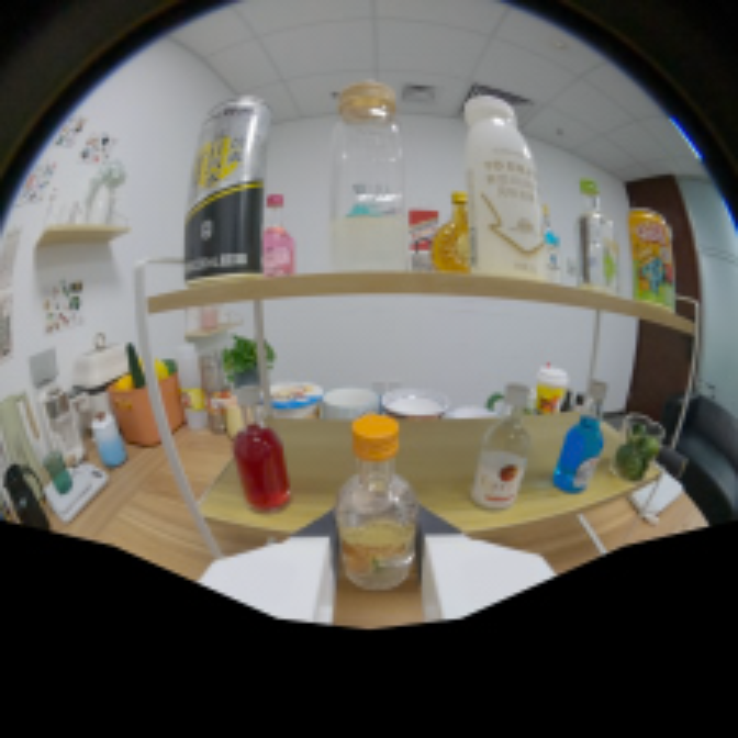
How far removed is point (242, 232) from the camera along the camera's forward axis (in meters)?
0.146

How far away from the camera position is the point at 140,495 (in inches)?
14.39

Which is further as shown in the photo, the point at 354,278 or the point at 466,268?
the point at 466,268

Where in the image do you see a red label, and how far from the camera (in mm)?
(502,469), 180 mm

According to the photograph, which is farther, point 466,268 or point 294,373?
point 294,373

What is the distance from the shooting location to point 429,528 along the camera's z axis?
0.330 ft

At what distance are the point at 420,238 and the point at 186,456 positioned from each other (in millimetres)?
1861

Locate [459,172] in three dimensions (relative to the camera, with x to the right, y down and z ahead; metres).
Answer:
(0.663, -1.456, 1.663)

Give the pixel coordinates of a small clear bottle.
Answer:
[377, 515]

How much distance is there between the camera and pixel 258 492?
0.190m

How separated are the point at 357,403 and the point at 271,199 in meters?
0.467

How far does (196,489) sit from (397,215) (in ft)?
1.740

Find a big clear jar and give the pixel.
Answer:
(367,182)

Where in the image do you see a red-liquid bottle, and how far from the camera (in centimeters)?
(261, 469), 18.6 centimeters

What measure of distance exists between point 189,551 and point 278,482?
0.877 ft

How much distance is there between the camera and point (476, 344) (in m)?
2.008

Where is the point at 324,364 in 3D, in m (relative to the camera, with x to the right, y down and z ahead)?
(-0.325, -0.051, 2.082)

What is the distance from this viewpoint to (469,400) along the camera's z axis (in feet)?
6.976

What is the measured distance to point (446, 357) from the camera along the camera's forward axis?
204.1 centimetres

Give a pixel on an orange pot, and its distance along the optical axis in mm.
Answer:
(140, 406), 495 mm

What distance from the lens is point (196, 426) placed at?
0.642m

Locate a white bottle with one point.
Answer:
(502, 182)

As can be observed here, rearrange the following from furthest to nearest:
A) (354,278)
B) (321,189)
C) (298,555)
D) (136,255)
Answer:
(321,189) → (136,255) → (354,278) → (298,555)
